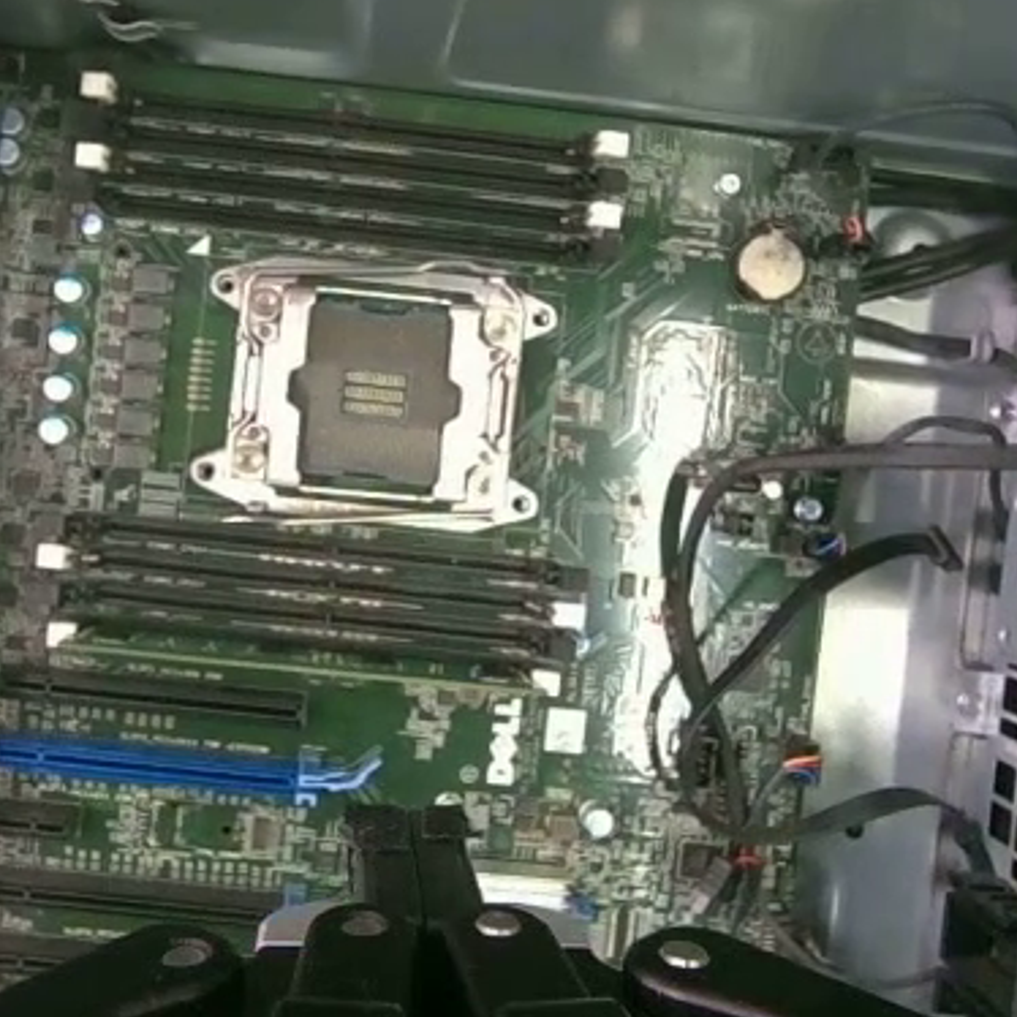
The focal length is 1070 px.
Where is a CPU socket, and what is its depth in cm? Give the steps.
Pixel: (373, 373)
Endpoints: (235, 376), (514, 405)
Size in pixels = √((514 - 235)² + (405 - 376)²) = 281 px
Actual size ≈ 8.3 cm
Distance from the camera = focal length · actual size / size in pixels = 1070 · 8.3 / 281 = 31.6 cm
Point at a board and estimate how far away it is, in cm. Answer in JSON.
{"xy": [664, 365], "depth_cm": 32.3}
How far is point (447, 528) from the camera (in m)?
0.321
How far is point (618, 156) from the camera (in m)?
0.305
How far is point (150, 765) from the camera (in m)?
0.316
